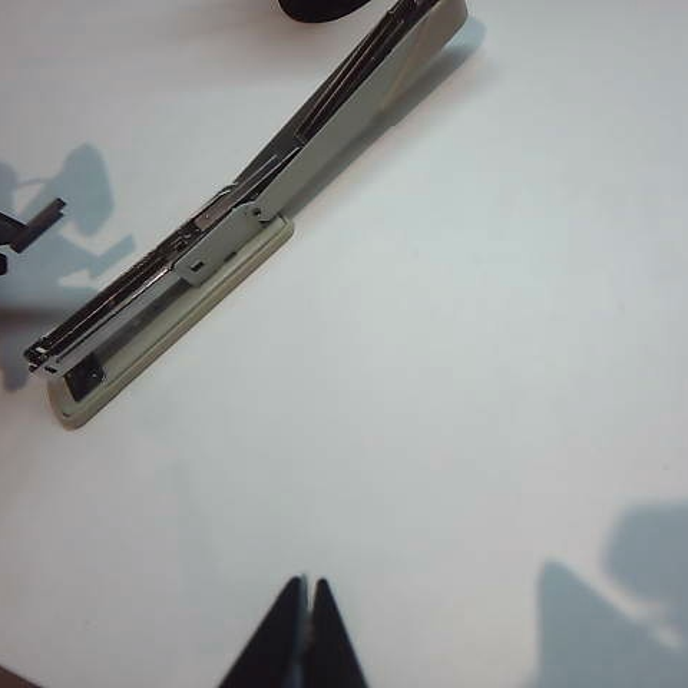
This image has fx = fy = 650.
The small grey metal strip seen at <43, 222> is at a depth of 357 millimetres.
Aligning the TCP with the small grey metal strip seen at <43, 222> requires a shift to the left.
